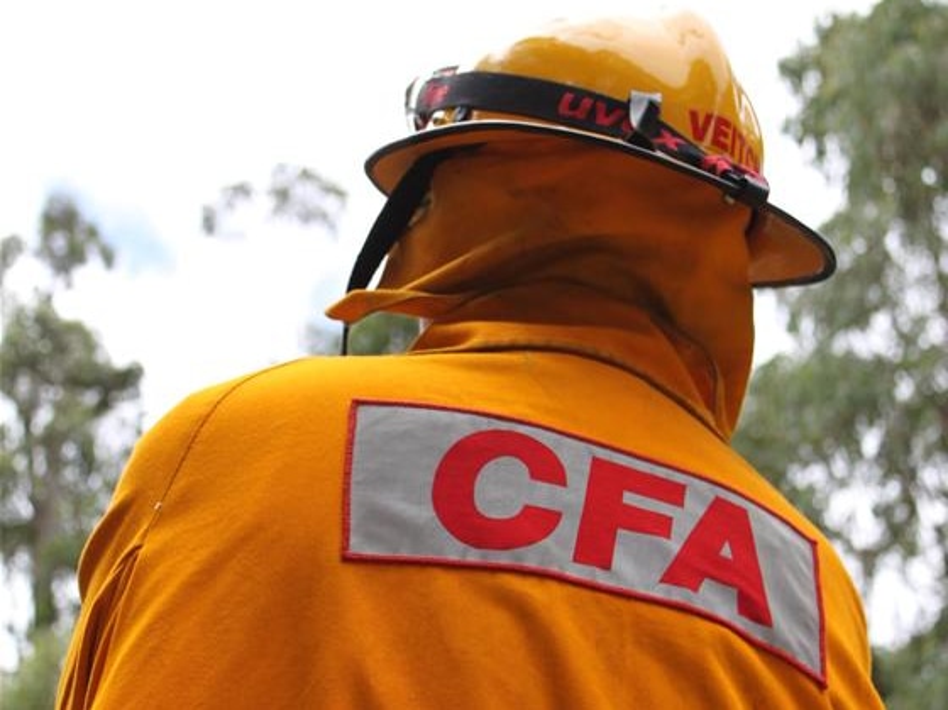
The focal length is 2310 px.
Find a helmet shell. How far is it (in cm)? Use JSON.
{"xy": [645, 70], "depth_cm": 149.9}
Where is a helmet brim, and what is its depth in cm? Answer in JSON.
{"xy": [766, 229], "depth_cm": 159.3}
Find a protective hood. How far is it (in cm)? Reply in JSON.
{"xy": [584, 261], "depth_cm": 143.1}
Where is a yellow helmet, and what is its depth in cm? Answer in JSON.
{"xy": [615, 110], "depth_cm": 146.6}
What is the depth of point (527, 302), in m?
1.420
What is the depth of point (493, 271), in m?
1.431
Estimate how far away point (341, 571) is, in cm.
121.8
